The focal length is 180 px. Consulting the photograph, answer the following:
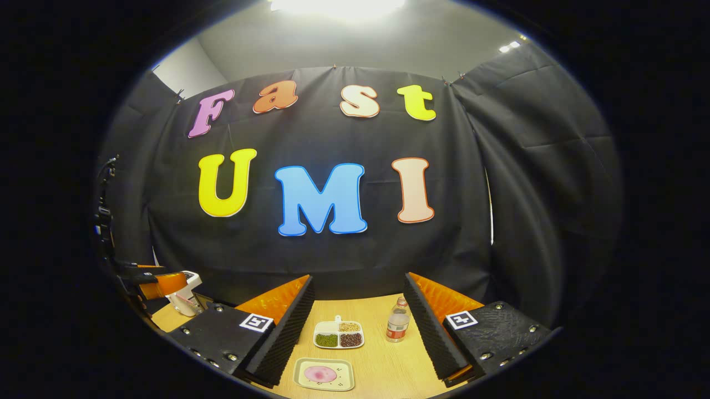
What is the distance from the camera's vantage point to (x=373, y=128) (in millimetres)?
678

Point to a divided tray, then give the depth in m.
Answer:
(338, 334), 0.410 m

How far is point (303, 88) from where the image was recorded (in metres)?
0.654

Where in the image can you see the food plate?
(324, 374)

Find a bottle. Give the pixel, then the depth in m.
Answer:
(398,325), 0.350 m

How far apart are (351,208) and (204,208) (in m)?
0.641

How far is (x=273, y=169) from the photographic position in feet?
2.013

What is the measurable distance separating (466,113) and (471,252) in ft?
2.684

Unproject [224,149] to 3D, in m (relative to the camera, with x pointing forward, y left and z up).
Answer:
(0.586, 0.573, 0.268)

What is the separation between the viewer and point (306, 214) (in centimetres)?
62.2

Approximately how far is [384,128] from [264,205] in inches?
23.57

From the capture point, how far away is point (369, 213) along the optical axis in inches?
25.78

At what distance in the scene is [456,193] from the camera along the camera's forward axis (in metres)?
0.700

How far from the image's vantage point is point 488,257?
0.655 metres

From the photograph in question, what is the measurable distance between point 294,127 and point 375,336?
3.001 feet

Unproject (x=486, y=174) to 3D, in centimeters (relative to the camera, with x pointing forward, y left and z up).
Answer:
(67.6, -62.6, 15.9)

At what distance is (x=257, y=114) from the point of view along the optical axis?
61.5 cm
